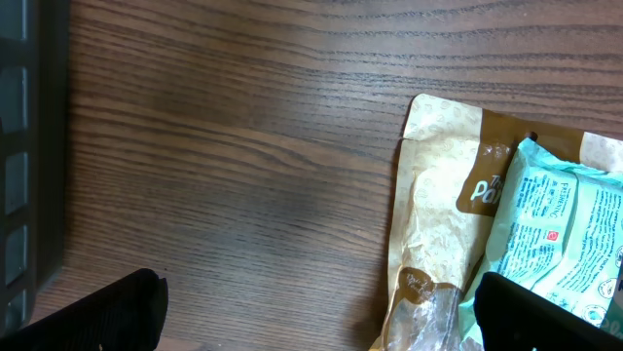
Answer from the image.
In three-dimensional space, how far apart are pixel 516,138 and pixel 96,256? Tell me briefly.
=> The distance from pixel 516,138 to pixel 96,256 is 0.278 m.
Please report the distance between the lens and pixel 287,228. Tell me briefly.
=> The distance between the lens and pixel 287,228 is 0.207 m.
Is pixel 424,70 less than 0.09 m from the camera?
=> no
Give me the depth of pixel 469,293. Tell me briefly.
=> In this image, the depth of pixel 469,293 is roughly 0.195 m.
At what distance from the camera does pixel 96,256 appear? Tell me briefly.
=> The range from the camera to pixel 96,256 is 0.207 m.
